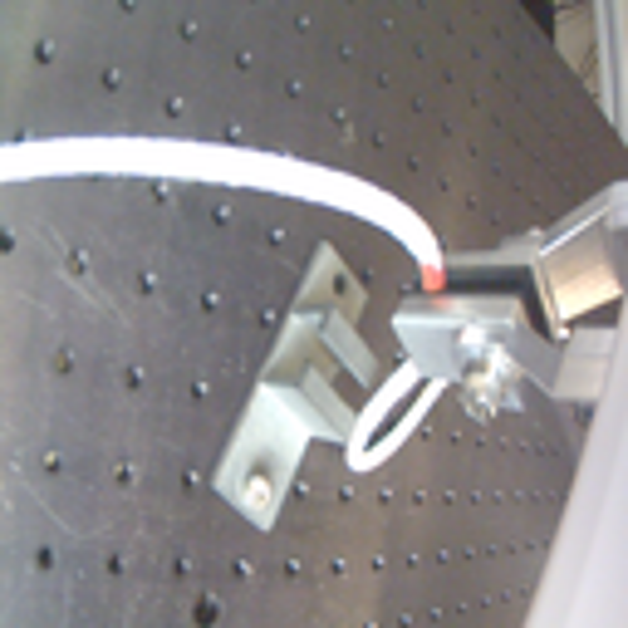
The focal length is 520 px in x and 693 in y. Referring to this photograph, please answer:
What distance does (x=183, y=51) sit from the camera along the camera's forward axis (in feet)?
0.587

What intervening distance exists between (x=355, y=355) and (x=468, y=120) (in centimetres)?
15.2

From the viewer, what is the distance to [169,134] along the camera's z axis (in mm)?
175

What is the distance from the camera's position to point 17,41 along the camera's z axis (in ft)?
0.468

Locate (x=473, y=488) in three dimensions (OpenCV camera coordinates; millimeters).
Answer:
(93, 74, 275)

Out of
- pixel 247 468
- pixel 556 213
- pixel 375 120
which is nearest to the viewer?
pixel 247 468

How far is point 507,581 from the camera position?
29.9 centimetres

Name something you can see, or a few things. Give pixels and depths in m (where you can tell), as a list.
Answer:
- grey bracket fixture (301, 390): 0.173 m
- cable (247, 174)

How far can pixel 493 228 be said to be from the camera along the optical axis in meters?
0.292

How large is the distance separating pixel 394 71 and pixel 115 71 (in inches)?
5.51

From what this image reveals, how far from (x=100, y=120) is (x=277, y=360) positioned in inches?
3.62

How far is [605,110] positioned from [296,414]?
1.828 ft

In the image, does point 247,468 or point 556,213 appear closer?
point 247,468

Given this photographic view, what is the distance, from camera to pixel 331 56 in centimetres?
22.1

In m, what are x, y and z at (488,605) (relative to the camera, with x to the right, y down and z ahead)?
(0.110, 0.135, 0.286)

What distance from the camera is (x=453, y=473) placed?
264 millimetres

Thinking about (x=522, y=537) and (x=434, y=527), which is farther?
(x=522, y=537)

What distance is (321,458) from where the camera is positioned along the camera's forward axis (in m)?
0.212
